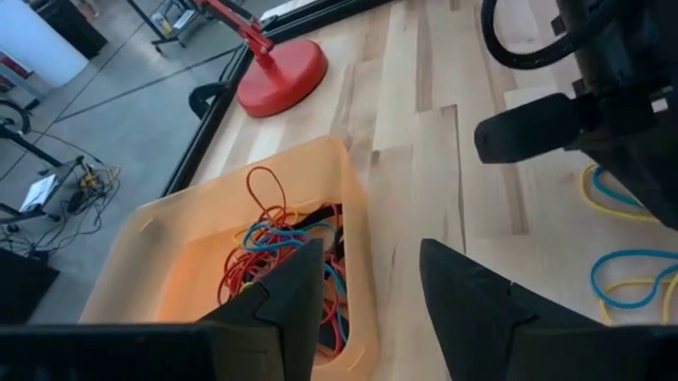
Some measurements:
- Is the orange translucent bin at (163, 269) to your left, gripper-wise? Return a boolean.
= true
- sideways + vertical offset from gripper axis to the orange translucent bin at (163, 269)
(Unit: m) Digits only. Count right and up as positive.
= (-0.210, -0.154)
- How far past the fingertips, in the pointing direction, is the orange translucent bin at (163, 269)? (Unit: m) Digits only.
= 0.231
